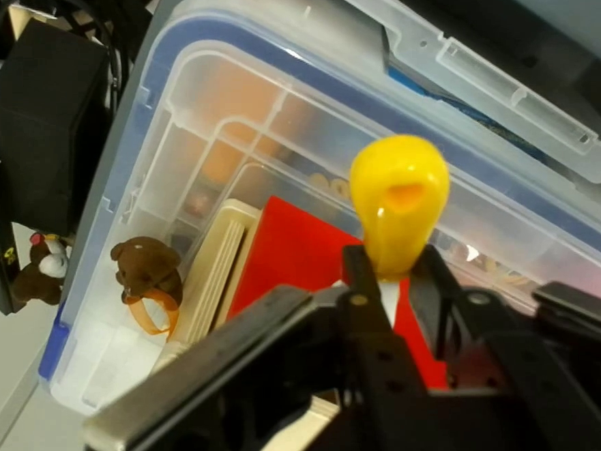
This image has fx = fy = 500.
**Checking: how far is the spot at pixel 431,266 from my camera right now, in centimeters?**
15.2 cm

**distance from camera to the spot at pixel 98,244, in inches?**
14.0 in

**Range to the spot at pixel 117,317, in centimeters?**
40.5 cm

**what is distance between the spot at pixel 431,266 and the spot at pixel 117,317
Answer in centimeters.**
32.1 cm

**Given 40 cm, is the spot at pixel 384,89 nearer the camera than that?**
yes

